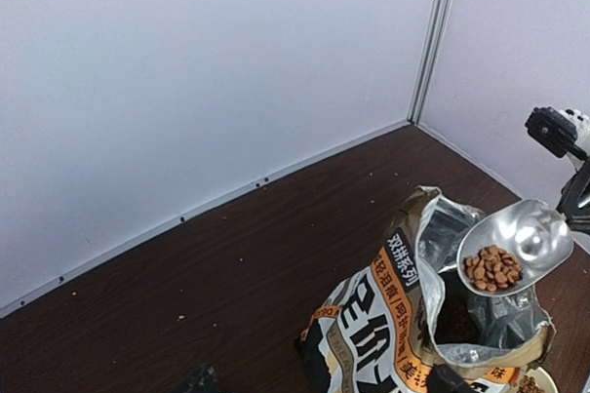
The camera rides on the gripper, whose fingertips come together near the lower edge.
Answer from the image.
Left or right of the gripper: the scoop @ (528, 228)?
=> right
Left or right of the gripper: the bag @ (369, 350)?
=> right
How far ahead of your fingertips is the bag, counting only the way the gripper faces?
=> 10.1 centimetres
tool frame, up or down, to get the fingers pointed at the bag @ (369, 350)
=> down
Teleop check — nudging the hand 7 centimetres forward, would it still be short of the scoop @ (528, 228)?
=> yes
